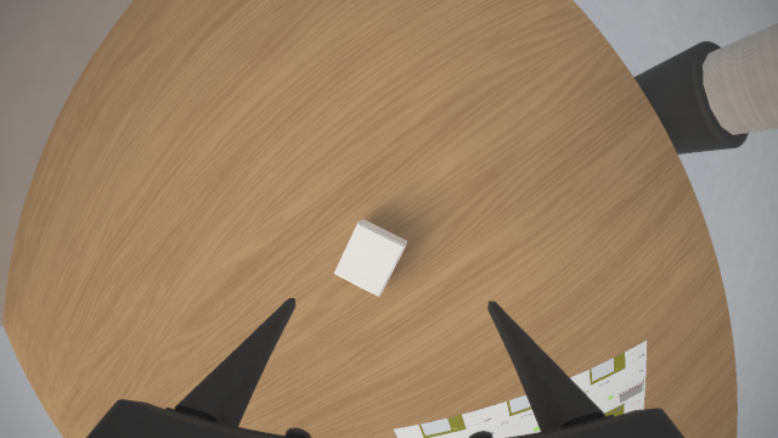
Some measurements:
Tell me the end-effector-frame translation to point (375, 142). Report lengths in mm. Answer in JSON. Use signs: + is left and up and forward. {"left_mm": 11, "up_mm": 59, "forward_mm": 88}
How close are the fingertips to the block, distance-wise (mm)? Answer in JSON. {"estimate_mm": 59}
If the end effector should aim straight at point (486, 63), what in-plane move is needed (mm)? Answer in JSON. Positive means left and up. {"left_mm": -59, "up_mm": 112}
Check whether the end effector's approach axis comes within 40 mm of point (349, 260). Answer in JSON. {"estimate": true}
